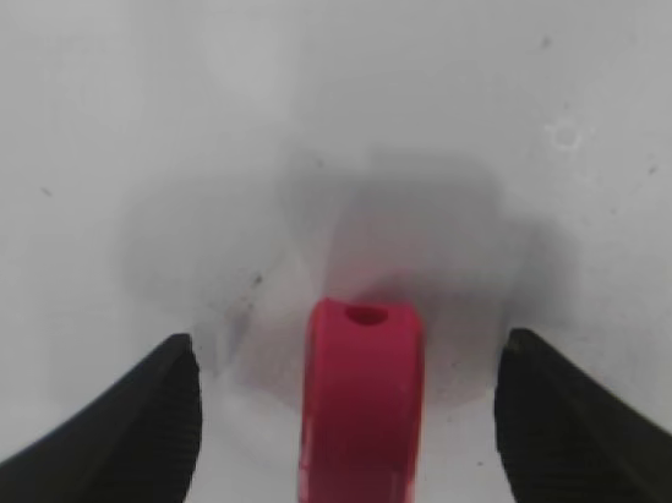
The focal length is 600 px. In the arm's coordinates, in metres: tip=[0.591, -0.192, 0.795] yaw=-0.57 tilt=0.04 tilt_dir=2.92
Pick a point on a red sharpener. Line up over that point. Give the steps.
Red sharpener: pixel (361, 417)
Spot straight below the gripper: (345, 350)
Gap right in the picture ~ 0.003 m
Gap up in the picture ~ 0.006 m (measured parallel to the ground, though from here the point appears below the landing spot)
Picture right, in the arm's axes = (cos(yaw), sin(yaw)) = (cos(-0.57), sin(-0.57)) = (0.842, -0.540)
Picture up, in the arm's axes = (-sin(yaw), cos(yaw)) = (0.540, 0.842)
Move = gap right * picture right + gap up * picture up = 0.003 * (0.842, -0.540) + 0.006 * (0.540, 0.842) = (0.006, 0.003) m
New position = tip + move = (0.591, -0.192) + (0.006, 0.003) = (0.597, -0.189) m
Length of the move = sqrt(0.006**2 + 0.003**2) = 0.007 m
Lined up to begin with (within 0.02 m)? 0.007 < 0.02, so yes
